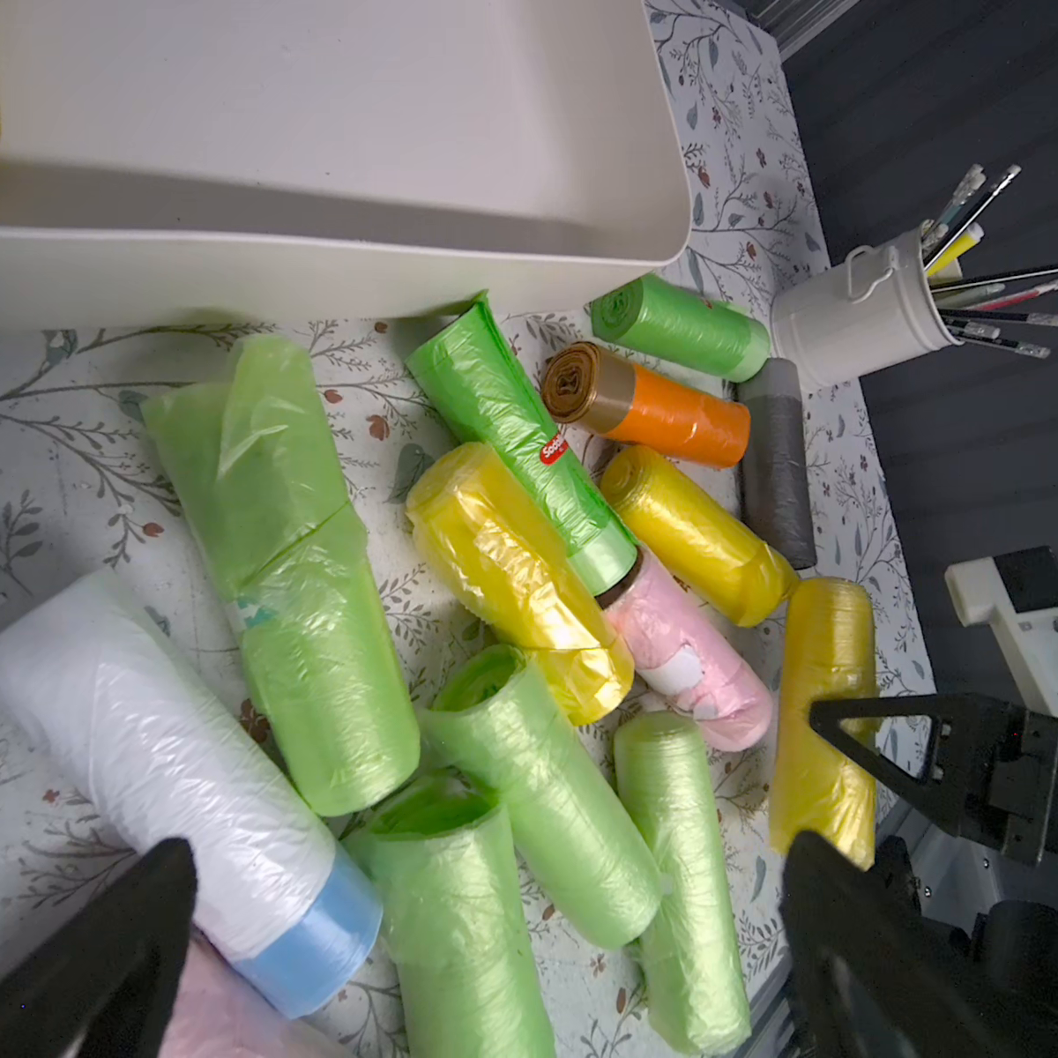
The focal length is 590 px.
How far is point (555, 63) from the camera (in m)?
0.353
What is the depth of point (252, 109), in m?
0.257
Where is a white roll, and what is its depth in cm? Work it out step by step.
Location: (151, 741)
Opposite edges: (32, 610), (347, 982)
Apparent span = √((347 - 32)² + (982 - 610)²) = 487 px
Physical span ≈ 14.4 cm
Depth = focal length · physical span / apparent span = 590 · 14.4 / 487 = 17.4 cm
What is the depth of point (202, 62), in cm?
24.7
